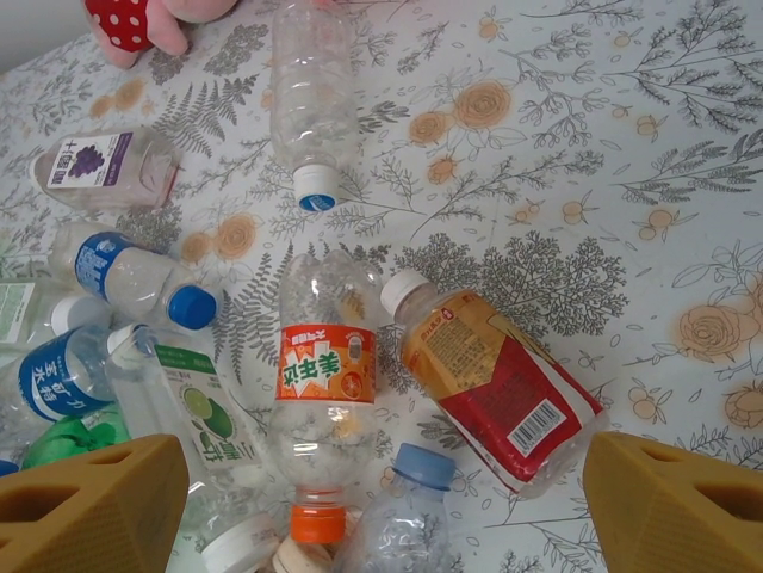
If the picture loses rows of pixels from its top, does the orange-labelled bottle @ [324, 394] outlast the squat grape-labelled bottle @ [101, 167]? -> Yes.
If you set aside whichever of the squat grape-labelled bottle @ [101, 167] and the orange-labelled bottle @ [324, 394] is farther from the camera, is the orange-labelled bottle @ [324, 394] what remains? -> Yes.
Coming at the red-labelled bottle @ [495, 376] from the side opposite the gripper: is that from the right or left in the image? -> Right.
Would the squat grape-labelled bottle @ [101, 167] lead if the squat grape-labelled bottle @ [101, 167] and the red-labelled bottle @ [495, 376] got reeled in toward the camera together? -> No.
After the wrist spins the camera 360 degrees about its viewing axis, where does the squat grape-labelled bottle @ [101, 167] appear, right or left? -> Left.
If the image is given a quarter turn clockwise, would the squat grape-labelled bottle @ [101, 167] end up below or above the orange-labelled bottle @ [324, 394]? -> Above.
